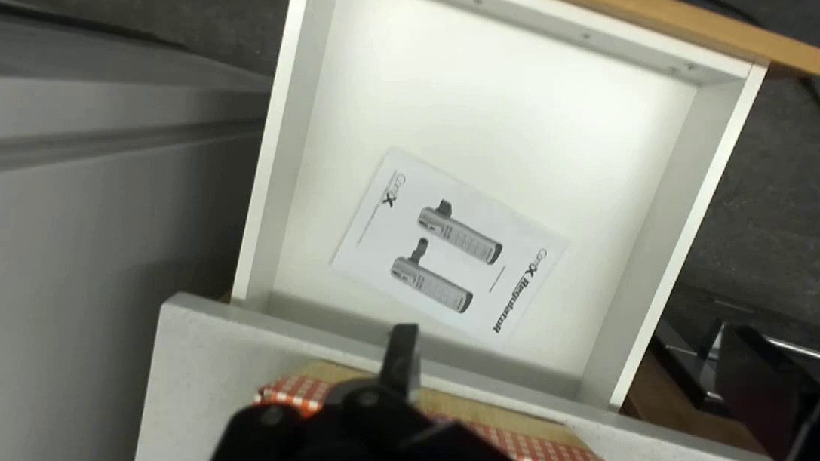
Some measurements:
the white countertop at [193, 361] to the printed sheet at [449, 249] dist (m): 0.272
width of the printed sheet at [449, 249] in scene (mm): 148
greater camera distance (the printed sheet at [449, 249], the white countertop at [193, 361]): printed sheet
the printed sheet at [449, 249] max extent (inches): 8.5
